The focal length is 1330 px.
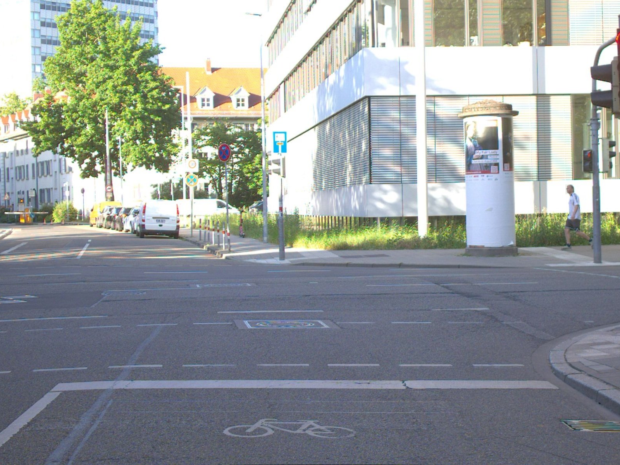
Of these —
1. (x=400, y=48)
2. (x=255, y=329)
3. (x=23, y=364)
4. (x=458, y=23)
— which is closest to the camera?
(x=23, y=364)

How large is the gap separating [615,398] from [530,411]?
803 mm

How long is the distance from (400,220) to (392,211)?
0.92 meters

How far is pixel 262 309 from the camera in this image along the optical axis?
1912cm

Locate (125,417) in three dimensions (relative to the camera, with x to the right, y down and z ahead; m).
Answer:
(-1.35, 1.34, 9.75)

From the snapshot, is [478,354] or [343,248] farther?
[343,248]

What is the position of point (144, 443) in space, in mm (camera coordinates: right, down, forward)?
(-1072, 1362, 8631)

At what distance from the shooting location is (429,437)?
912 cm

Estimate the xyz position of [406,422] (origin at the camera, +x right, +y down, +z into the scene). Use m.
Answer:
(0.70, 1.37, 9.63)

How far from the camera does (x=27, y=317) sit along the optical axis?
18.7 m

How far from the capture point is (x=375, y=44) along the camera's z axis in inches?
1940

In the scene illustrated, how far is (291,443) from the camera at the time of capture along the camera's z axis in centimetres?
883

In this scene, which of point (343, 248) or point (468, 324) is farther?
point (343, 248)

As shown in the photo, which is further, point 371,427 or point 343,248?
point 343,248

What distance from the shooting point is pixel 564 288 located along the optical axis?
22.7m

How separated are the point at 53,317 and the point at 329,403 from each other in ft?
29.3

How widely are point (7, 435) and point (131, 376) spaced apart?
9.73ft

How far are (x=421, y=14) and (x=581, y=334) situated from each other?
32.7 metres

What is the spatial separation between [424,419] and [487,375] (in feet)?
8.65

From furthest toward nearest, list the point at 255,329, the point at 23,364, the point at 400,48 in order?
1. the point at 400,48
2. the point at 255,329
3. the point at 23,364

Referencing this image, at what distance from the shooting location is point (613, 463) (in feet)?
26.9

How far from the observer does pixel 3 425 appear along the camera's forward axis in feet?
31.2

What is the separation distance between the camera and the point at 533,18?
174ft
